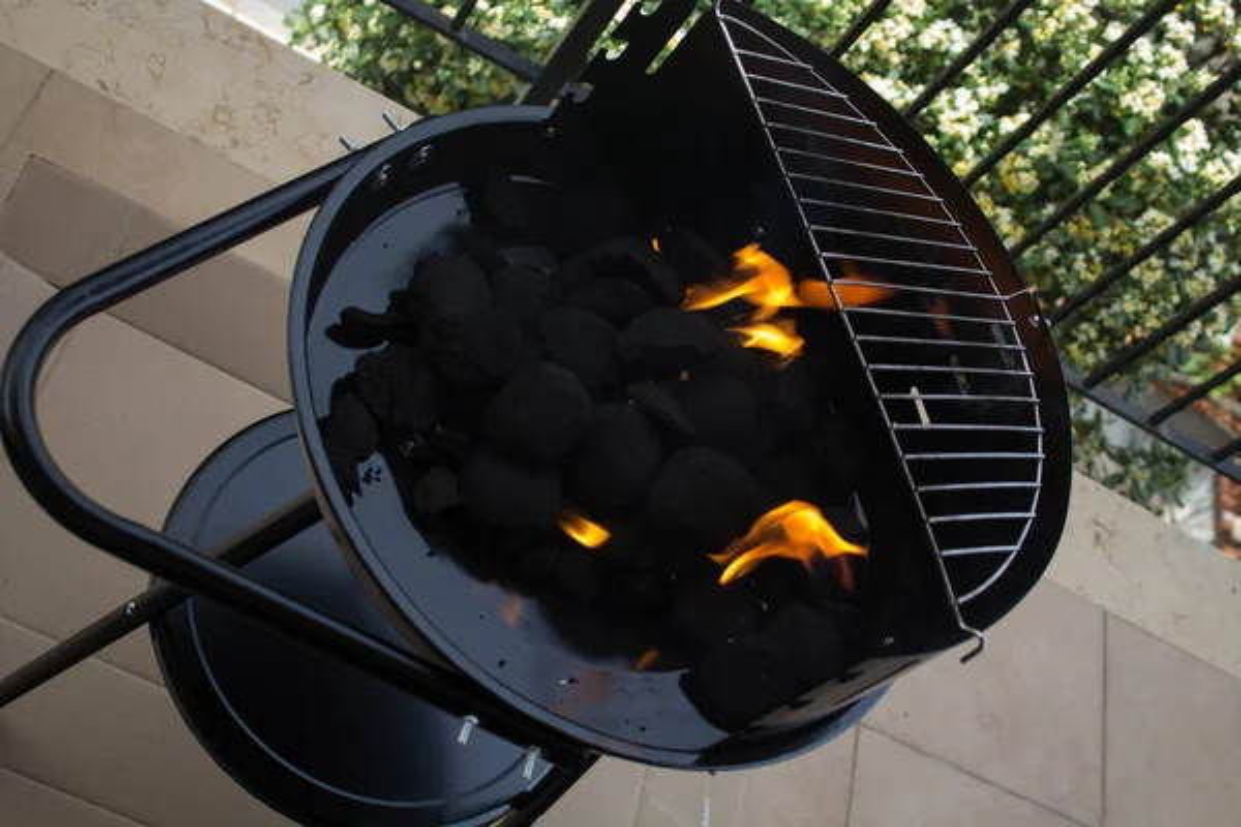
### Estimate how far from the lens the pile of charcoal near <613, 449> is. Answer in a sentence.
The pile of charcoal near <613, 449> has a depth from the camera of 37.6 in.

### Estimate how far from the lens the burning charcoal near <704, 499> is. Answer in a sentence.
The burning charcoal near <704, 499> has a depth from the camera of 37.5 in.

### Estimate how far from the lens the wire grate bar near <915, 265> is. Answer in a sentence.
The wire grate bar near <915, 265> has a depth from the camera of 40.5 in.

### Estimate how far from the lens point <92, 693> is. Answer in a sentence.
Point <92, 693> has a depth from the camera of 48.4 in.

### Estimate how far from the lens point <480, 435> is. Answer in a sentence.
Point <480, 435> has a depth from the camera of 38.1 in.

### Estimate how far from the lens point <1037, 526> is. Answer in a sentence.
Point <1037, 526> has a depth from the camera of 38.8 in.

